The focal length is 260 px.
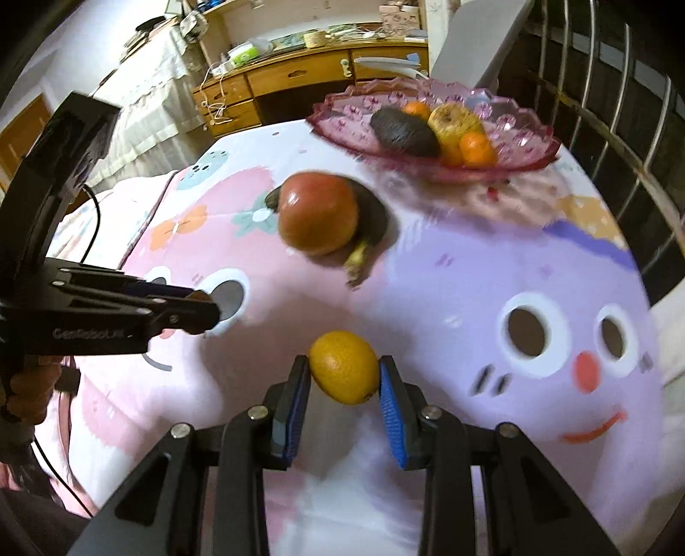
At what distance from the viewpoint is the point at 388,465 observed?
0.437ft

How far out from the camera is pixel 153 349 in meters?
0.203

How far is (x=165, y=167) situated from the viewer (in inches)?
47.07

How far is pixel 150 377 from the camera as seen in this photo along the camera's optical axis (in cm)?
18.8

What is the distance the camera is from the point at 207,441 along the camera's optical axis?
0.063m

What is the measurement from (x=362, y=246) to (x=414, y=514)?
19.4 cm

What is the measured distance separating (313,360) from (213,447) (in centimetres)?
6.0

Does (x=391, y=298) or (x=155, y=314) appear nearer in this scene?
(x=155, y=314)

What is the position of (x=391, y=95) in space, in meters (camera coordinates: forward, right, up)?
(0.292, 0.068, 0.286)

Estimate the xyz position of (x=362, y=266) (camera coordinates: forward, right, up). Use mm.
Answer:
(208, 15, 23)

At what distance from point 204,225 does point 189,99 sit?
54.71 inches

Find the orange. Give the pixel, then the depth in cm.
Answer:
(344, 367), 10.6 cm

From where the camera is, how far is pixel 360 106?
0.286m

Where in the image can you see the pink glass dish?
(531, 145)

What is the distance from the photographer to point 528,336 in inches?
6.09

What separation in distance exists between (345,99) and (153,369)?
382 millimetres

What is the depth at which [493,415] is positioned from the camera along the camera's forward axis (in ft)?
0.442

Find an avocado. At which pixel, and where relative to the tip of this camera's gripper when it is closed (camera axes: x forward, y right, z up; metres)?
(404, 131), offset (0.063, 0.052, 0.179)

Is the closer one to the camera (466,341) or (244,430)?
(244,430)

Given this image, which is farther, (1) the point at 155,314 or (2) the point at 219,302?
(2) the point at 219,302
